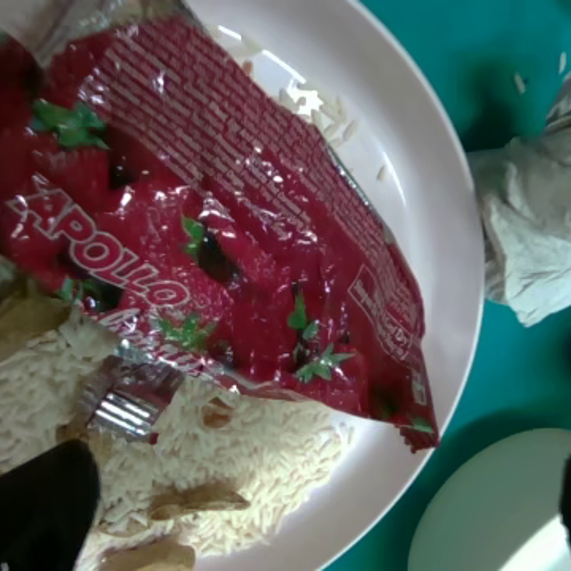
(1) If the camera rolled a half turn around its lens axis, which side of the image would the wrapper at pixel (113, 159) be on, right or left?
Solution: right
(2) Which way should the camera turn, left or right, for the wrapper to still be visible after whatever is at the centre of the current view has left the frame?
Solution: left
